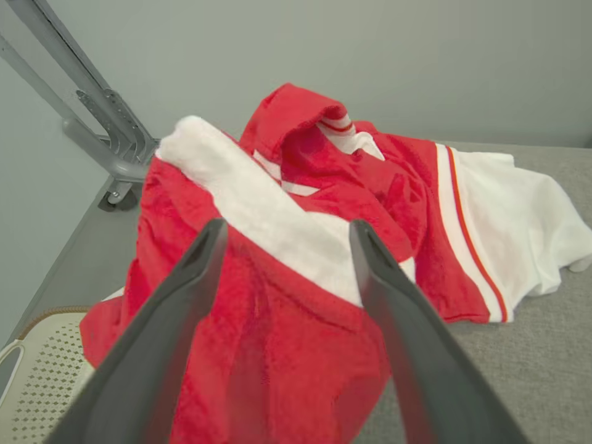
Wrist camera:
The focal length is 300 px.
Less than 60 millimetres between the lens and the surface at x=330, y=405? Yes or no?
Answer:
no
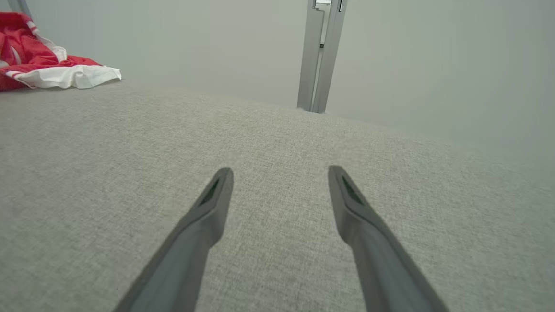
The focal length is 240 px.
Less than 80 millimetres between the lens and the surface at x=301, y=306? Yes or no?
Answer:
no
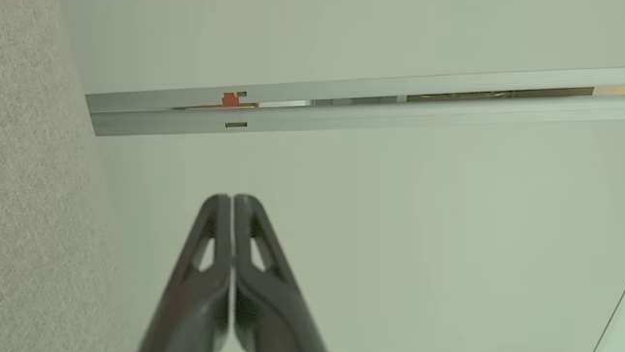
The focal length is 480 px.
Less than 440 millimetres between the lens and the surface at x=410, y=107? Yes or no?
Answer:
no
